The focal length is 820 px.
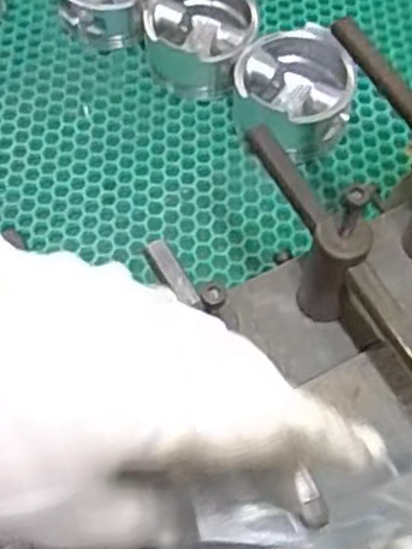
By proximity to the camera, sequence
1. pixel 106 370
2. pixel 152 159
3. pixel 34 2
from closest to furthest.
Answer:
1. pixel 106 370
2. pixel 152 159
3. pixel 34 2

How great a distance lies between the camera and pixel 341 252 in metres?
0.327

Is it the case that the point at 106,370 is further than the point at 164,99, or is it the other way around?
the point at 164,99

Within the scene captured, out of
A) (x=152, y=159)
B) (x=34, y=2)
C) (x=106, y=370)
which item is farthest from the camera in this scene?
(x=34, y=2)

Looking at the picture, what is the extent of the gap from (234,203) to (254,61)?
0.097 meters

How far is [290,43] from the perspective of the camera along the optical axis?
55.7cm

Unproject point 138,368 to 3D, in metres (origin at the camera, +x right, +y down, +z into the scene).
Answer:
(-0.019, 0.027, 0.238)

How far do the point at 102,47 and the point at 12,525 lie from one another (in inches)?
16.99

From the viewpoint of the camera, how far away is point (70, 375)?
22.8 centimetres

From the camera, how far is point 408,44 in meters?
0.616

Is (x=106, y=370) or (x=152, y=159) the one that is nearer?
(x=106, y=370)

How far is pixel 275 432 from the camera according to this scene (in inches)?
9.23

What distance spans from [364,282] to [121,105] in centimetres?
30.3

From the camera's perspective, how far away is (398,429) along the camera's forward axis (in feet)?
1.123

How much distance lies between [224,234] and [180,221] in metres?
0.030

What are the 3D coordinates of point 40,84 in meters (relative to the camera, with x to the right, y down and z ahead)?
(-0.120, -0.138, 0.579)

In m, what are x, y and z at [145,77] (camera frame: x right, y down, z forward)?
(-0.045, -0.145, 0.588)

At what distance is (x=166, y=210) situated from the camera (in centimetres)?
53.4

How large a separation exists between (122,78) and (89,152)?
0.069 meters

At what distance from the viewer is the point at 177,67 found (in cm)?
58.5

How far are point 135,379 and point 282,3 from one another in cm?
46.7

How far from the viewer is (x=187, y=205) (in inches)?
21.09
